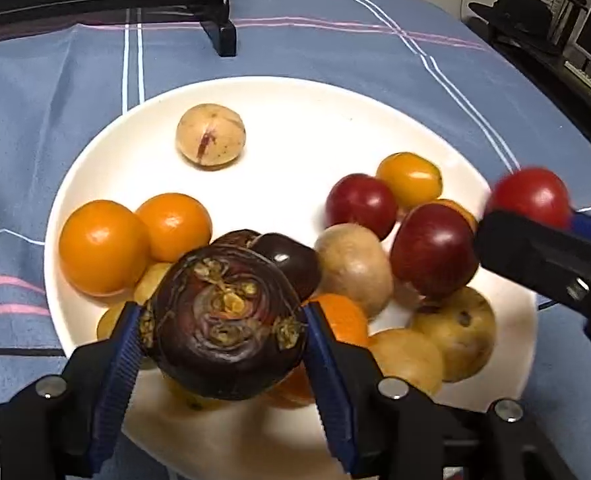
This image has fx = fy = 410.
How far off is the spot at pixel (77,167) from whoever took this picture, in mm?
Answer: around 176 millimetres
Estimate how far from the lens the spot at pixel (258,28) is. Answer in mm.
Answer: around 384 millimetres
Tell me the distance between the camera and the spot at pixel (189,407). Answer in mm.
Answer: around 145 millimetres
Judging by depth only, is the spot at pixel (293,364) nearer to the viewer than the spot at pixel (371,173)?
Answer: yes
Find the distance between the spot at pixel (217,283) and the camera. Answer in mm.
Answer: around 107 millimetres
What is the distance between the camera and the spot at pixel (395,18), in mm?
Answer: around 468 millimetres
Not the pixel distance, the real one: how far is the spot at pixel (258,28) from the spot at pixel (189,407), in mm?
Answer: around 373 millimetres
